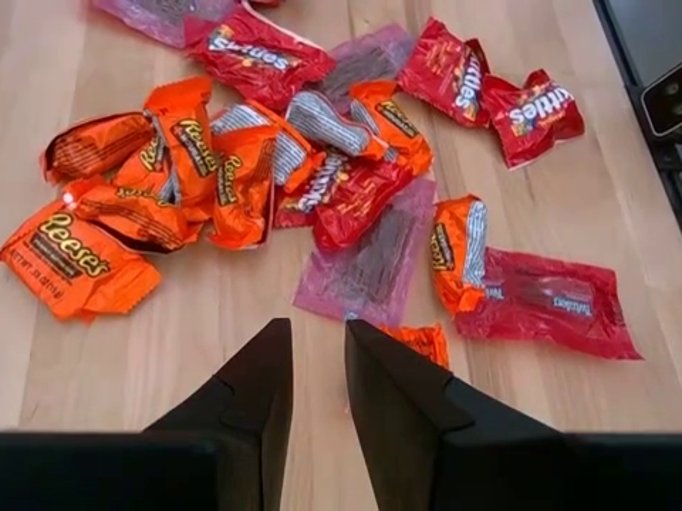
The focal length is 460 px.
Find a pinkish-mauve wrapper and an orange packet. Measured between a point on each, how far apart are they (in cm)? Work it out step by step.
Pinkish-mauve wrapper: at (331, 295), depth ≈ 26.3 cm
Orange packet: at (88, 149), depth ≈ 25.4 cm
Difference in the image plane ≈ 15.8 cm
Depth difference = 26.3 - 25.4 = 0.9 cm
Total distance = √(difference in the image plane² + depth difference²) = √(15.8² + 0.9²) = 15.8 cm
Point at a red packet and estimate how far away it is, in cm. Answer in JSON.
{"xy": [537, 119], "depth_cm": 31.9}
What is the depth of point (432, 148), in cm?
31.7
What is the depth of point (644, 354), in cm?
28.2
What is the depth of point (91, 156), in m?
0.256
